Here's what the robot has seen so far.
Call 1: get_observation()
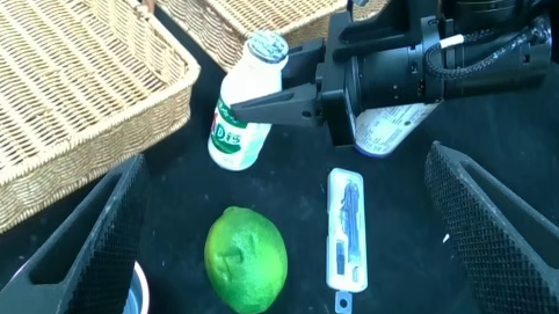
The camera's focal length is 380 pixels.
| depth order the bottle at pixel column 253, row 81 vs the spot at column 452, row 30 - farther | bottle at pixel column 253, row 81 |
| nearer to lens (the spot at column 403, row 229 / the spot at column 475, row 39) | spot at column 475, row 39 |
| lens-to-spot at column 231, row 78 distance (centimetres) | 29.7 |
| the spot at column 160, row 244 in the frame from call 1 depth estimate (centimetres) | 31.5 |
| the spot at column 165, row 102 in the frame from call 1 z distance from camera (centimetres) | 32.8 |
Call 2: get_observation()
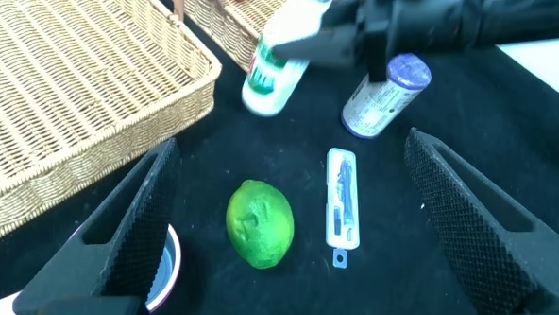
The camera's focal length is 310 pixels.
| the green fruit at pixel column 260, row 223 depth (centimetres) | 27.3 |
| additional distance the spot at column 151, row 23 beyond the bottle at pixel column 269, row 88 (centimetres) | 8.3 |
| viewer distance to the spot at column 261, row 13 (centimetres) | 51.0 |
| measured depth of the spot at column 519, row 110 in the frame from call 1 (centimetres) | 58.0 |
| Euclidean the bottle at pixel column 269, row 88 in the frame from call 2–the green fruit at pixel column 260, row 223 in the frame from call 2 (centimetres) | 13.1 |
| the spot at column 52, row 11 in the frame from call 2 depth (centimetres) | 38.3 |
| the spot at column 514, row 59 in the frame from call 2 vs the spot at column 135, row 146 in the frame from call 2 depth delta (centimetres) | 35.0 |
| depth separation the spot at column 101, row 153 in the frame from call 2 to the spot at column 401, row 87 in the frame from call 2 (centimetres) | 7.2 |
